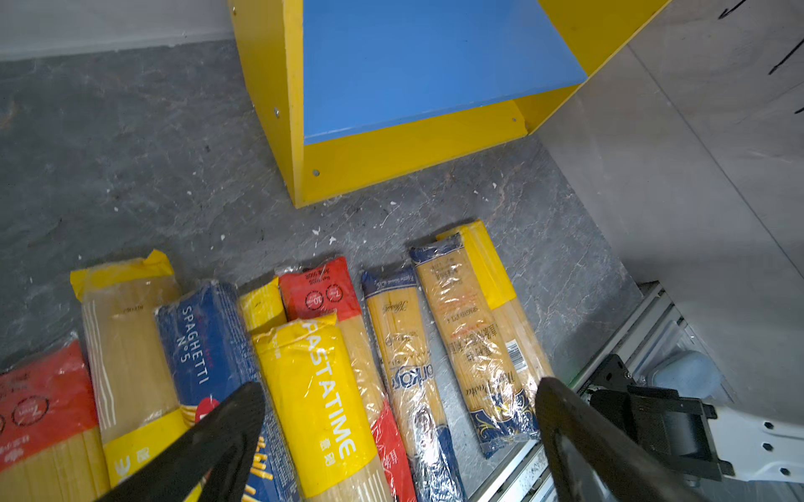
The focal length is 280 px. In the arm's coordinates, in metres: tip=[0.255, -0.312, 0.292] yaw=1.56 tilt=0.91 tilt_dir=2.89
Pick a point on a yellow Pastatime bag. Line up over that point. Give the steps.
Yellow Pastatime bag: at (302, 354)
Going straight down, the gripper lands at: (334, 378)
Offset right in the image ~ -0.034 m
Offset up in the image ~ 0.022 m
Image right, in the arm's axes = (cos(yaw), sin(yaw)) = (cos(1.56), sin(1.56)) = (0.011, 1.000)
Image up, in the arm's axes = (-sin(yaw), cos(yaw)) = (-1.000, 0.011)
Move = offset right * image right + offset up * image up = -0.034 * (0.011, 1.000) + 0.022 * (-1.000, 0.011) = (-0.022, -0.034) m
Goal = tip + move = (0.255, -0.312) + (-0.022, -0.034) = (0.233, -0.346) m
Length of the move = sqrt((-0.022)**2 + (-0.034)**2) = 0.040 m
Lined up before moving (within 0.02 m)? 0.040 >= 0.02, so no
